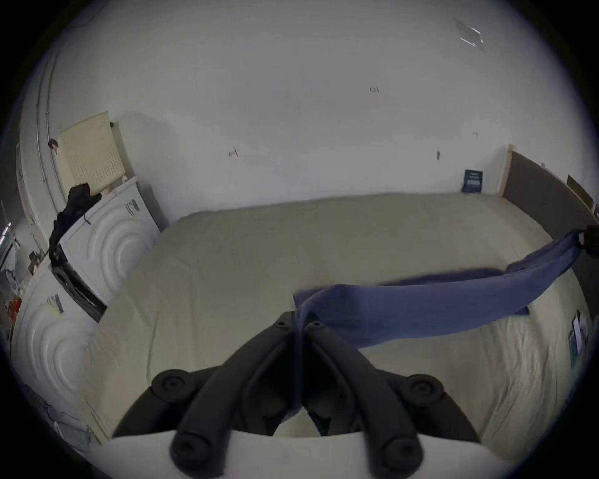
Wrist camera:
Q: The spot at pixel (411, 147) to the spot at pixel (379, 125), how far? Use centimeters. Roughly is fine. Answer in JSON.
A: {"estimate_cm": 18}
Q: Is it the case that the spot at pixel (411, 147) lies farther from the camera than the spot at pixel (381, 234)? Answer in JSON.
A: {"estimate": true}
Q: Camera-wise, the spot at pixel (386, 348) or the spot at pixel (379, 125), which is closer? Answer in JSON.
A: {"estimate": "spot at pixel (386, 348)"}
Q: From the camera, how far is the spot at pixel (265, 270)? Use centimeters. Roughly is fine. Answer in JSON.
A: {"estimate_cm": 45}
